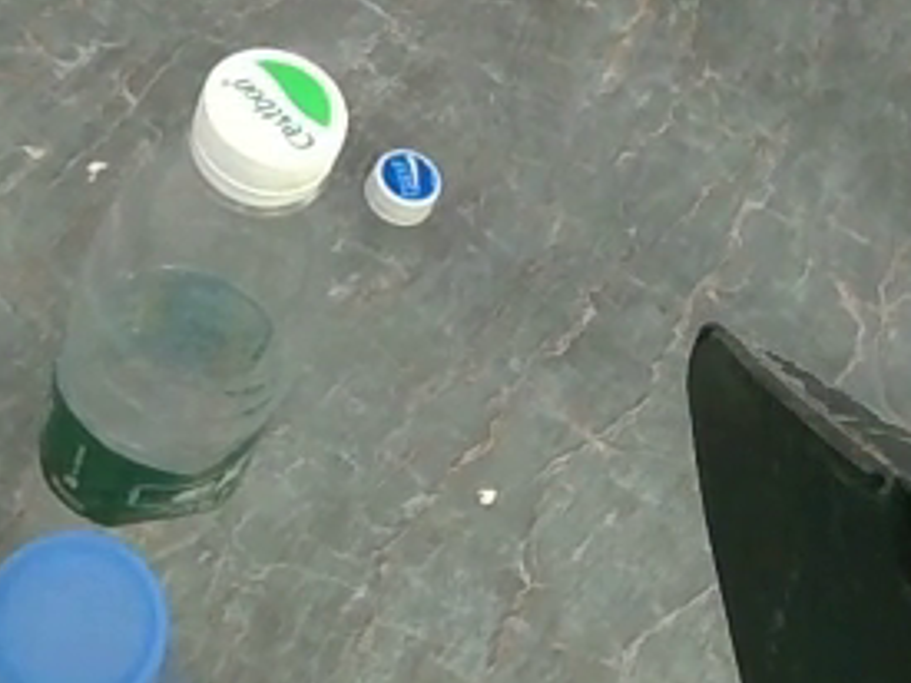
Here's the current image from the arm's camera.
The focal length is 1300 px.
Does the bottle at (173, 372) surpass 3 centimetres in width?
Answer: yes
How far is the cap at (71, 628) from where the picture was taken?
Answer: 21 centimetres
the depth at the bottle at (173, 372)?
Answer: 32 centimetres
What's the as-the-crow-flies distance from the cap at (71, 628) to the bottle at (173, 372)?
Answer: 11 centimetres
